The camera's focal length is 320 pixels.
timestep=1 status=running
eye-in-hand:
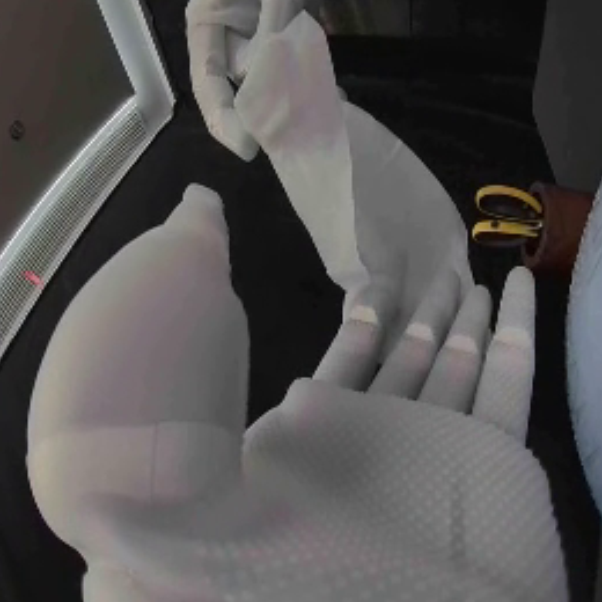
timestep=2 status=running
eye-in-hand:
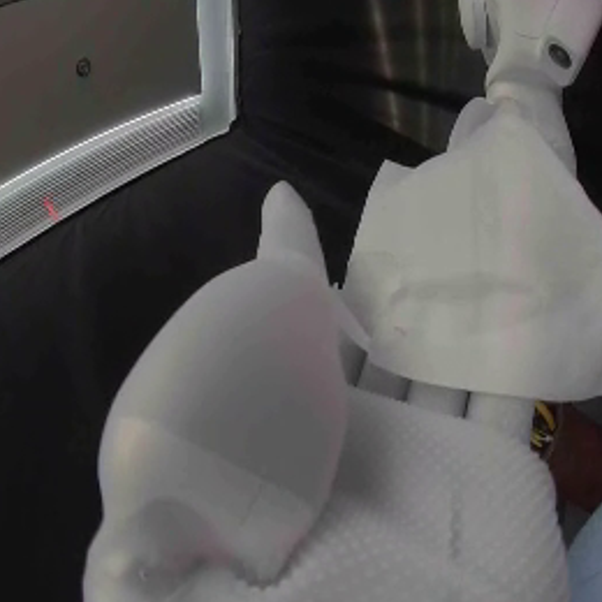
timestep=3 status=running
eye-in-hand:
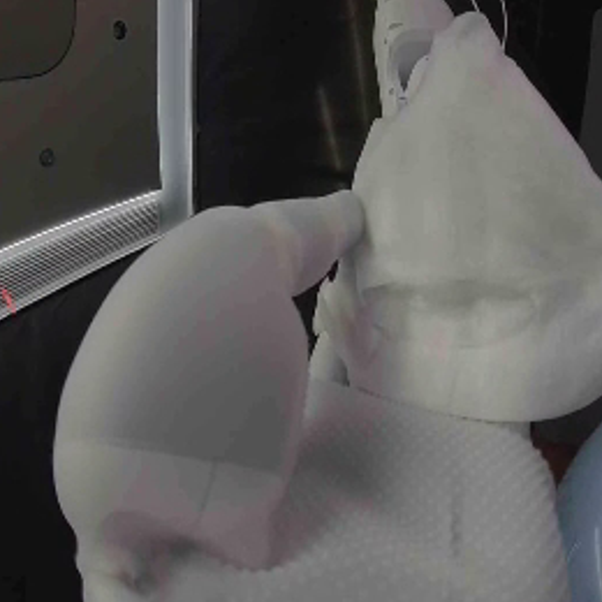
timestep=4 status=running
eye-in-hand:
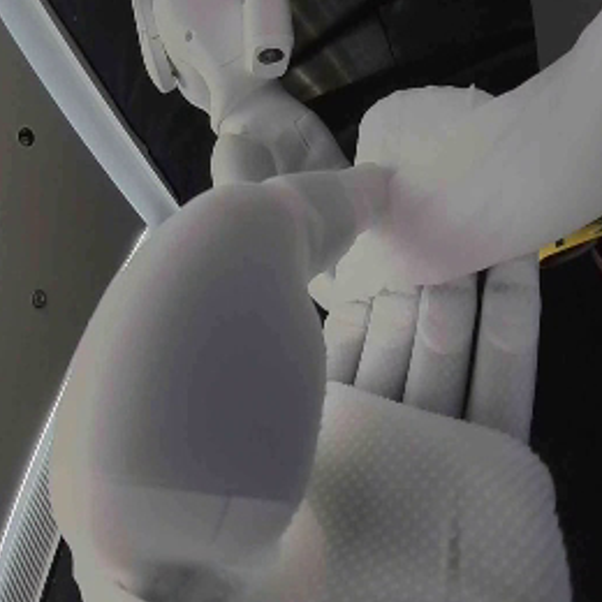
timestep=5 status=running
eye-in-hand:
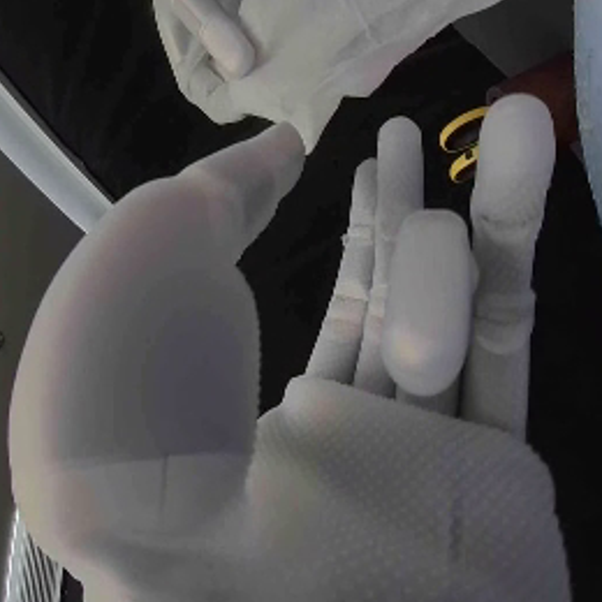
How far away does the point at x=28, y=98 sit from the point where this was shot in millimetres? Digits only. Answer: 961
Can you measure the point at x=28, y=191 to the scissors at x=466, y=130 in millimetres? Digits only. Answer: 1555
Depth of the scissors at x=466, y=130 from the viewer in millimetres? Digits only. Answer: 274
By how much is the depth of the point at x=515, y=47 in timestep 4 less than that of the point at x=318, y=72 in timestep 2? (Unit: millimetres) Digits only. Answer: 471
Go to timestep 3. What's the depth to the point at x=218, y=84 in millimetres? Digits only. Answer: 1334
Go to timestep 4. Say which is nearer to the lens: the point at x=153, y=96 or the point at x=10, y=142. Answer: point at x=10, y=142
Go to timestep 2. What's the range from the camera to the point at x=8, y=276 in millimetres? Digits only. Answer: 923
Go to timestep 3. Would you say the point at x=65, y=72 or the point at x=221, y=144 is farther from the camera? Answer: point at x=221, y=144
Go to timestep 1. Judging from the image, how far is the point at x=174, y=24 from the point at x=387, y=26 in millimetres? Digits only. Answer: 989
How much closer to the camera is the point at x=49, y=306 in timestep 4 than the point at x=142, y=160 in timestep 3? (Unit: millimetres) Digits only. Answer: 298
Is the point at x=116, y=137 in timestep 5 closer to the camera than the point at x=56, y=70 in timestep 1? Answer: no
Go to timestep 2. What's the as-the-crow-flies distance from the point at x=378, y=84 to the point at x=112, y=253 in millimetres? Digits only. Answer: 1172
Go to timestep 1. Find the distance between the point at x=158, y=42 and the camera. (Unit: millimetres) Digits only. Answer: 1246
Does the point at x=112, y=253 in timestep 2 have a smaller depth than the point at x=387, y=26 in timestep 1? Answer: no
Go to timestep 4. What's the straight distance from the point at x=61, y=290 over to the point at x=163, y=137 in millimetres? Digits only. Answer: 737
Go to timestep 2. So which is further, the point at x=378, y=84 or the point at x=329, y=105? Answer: point at x=329, y=105
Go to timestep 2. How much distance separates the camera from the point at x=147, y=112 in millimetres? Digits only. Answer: 1213
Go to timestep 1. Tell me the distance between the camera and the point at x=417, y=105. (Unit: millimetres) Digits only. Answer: 926
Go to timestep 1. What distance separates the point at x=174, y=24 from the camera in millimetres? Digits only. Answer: 1161
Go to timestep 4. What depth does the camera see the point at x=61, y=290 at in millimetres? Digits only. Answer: 1073
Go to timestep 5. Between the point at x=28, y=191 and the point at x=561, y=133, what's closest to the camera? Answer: point at x=561, y=133
